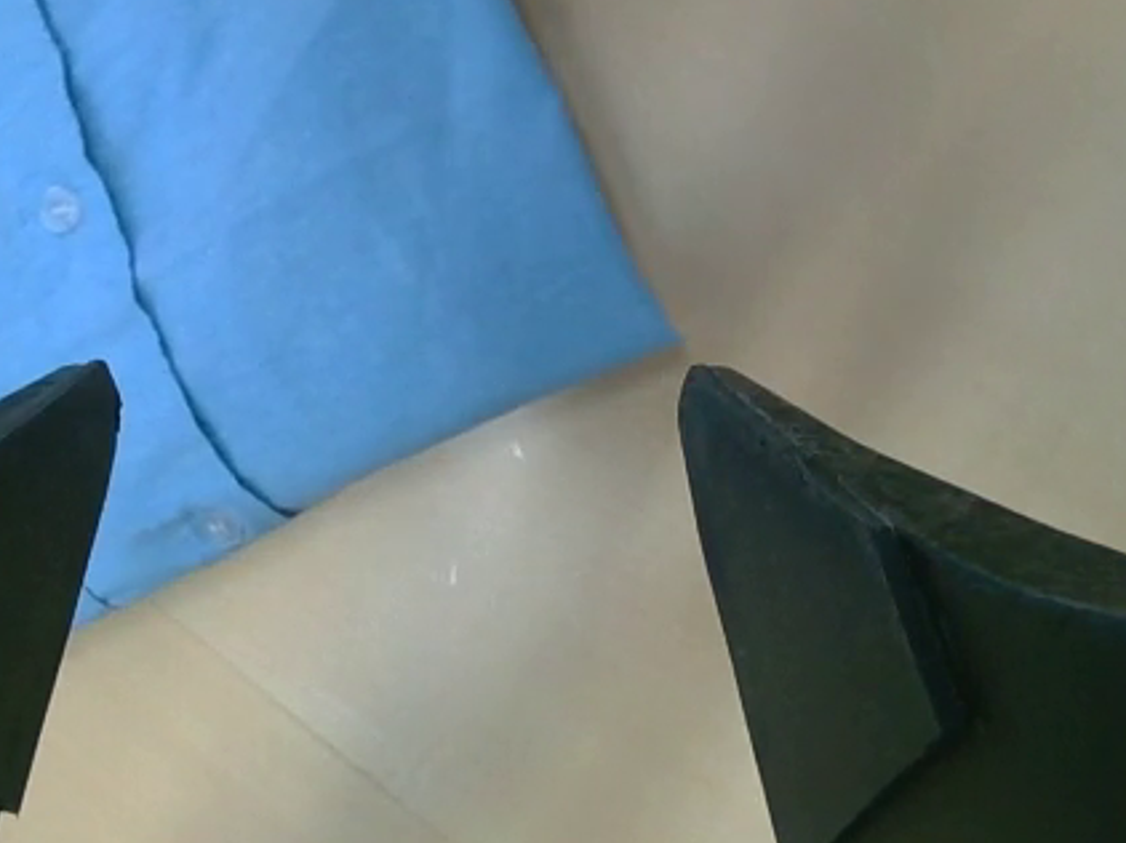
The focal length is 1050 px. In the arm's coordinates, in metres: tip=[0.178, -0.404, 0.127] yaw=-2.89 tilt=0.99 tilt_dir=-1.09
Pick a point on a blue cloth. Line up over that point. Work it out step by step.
Blue cloth: at (124, 57)
Going straight down, the gripper lands at: (555, 364)
Error right in the picture ≈ -0.106 m
Error up in the picture ≈ 0.078 m
Picture right, in the arm's axes = (cos(yaw), sin(yaw)) = (cos(-2.89), sin(-2.89)) = (-0.969, -0.249)
Picture up, in the arm's axes = (-sin(yaw), cos(yaw)) = (0.249, -0.969)
Move = error right × picture right + error up × picture up = -0.106 × (-0.969, -0.249) + 0.078 × (0.249, -0.969) = (0.122, -0.049) m
Goal = tip + move = (0.178, -0.404) + (0.122, -0.049) = (0.300, -0.453) m
Distance to move = √(0.122² + (-0.049)²) = 0.131 m
Lined up already (within 0.02 m)? 0.131 ≥ 0.02, so no
